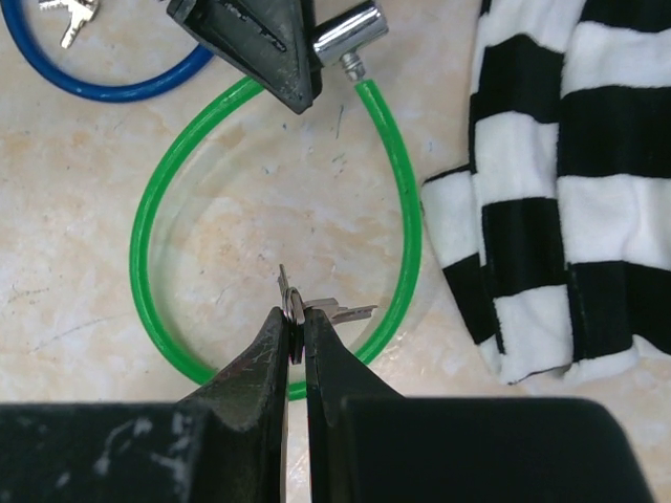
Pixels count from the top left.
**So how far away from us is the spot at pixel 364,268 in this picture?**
Roughly 319 millimetres.

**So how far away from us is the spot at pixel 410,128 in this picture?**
Roughly 322 millimetres.

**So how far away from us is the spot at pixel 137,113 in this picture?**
Roughly 322 millimetres.

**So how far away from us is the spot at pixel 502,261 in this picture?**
Roughly 283 millimetres.

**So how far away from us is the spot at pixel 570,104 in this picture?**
Roughly 296 millimetres.

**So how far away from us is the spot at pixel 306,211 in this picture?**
Roughly 320 millimetres.

